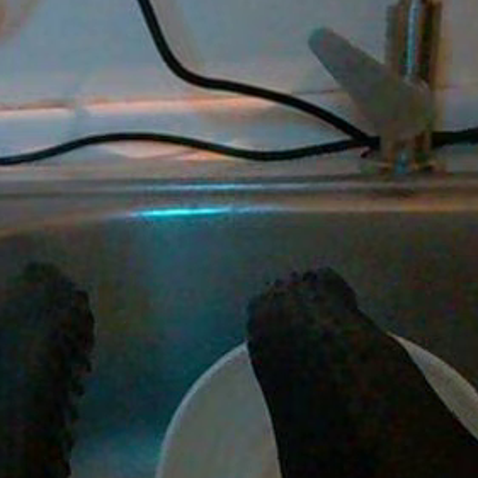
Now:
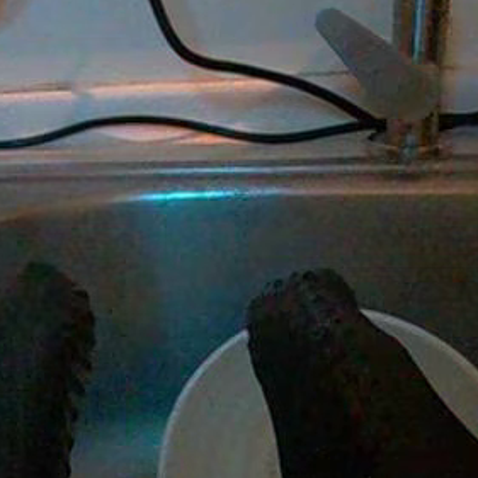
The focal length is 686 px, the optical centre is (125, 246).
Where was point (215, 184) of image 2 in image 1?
[212, 201]
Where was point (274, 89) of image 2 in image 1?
[269, 107]
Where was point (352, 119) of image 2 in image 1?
[346, 137]
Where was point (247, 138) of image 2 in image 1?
[243, 155]
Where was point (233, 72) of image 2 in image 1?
[229, 90]
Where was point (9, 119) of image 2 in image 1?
[7, 136]
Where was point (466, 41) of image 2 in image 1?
[458, 60]
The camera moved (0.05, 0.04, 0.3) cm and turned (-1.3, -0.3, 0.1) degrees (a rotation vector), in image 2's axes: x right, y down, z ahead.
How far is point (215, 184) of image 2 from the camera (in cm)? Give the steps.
Match in image 1: (212, 201)
Lens distortion: small
With the camera's turn undone = (212, 201) rotated by (1.3, 0.3, -0.1) degrees = (216, 185)
Parallax in x = 216 − 215 = 1 px, too small to triangulate
Depth by eye ≈ 37.2 cm
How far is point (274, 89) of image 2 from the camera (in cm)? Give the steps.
Match in image 1: (269, 107)
Lens distortion: small
With the camera's turn undone = (269, 107) rotated by (1.3, 0.3, -0.1) degrees = (273, 90)
Parallax in x = 273 − 274 = -1 px, too small to triangulate
Depth by eye ≈ 42.4 cm
